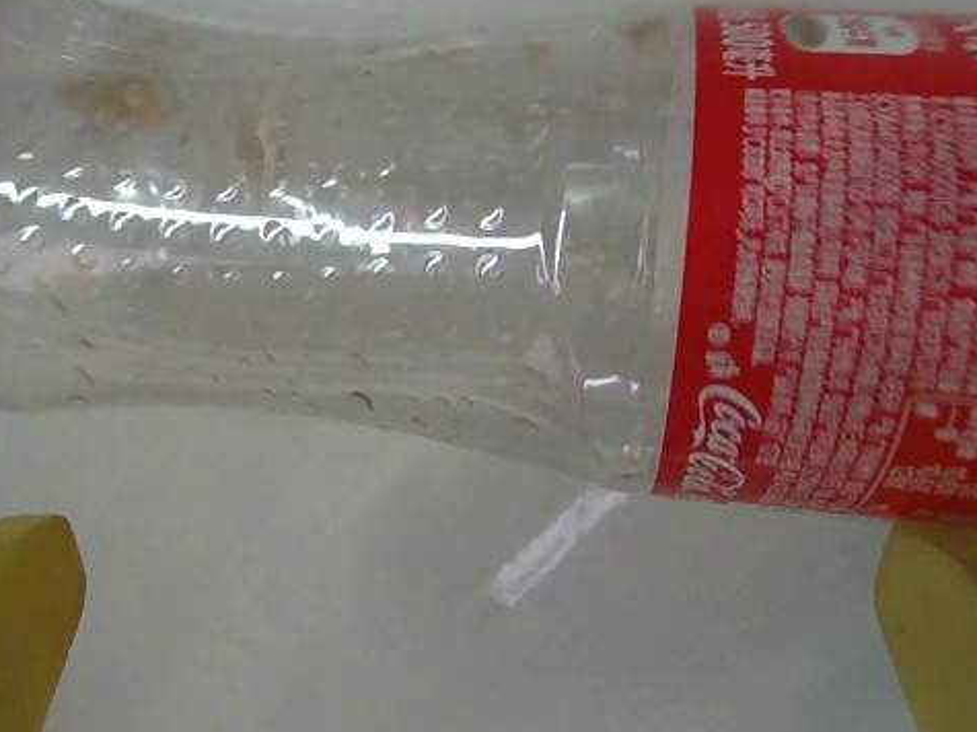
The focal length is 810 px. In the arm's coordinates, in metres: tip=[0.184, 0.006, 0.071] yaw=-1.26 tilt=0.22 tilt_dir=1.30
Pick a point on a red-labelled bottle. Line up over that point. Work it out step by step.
Red-labelled bottle: pixel (432, 251)
Where the gripper would land: (535, 365)
Offset right in the image: about -0.008 m
Offset up in the image: about 0.034 m
Image right, in the arm's axes = (cos(yaw), sin(yaw)) = (cos(-1.26), sin(-1.26)) = (0.306, -0.952)
Image up, in the arm's axes = (-sin(yaw), cos(yaw)) = (0.952, 0.306)
Move = offset right * image right + offset up * image up = -0.008 * (0.306, -0.952) + 0.034 * (0.952, 0.306) = (0.030, 0.018) m
Target = tip + move = (0.184, 0.006) + (0.030, 0.018) = (0.214, 0.024) m
Length of the move = sqrt(0.030^2 + 0.018^2) = 0.035 m
Lined up before the move (within 0.02 m)? 0.035 >= 0.02, so no
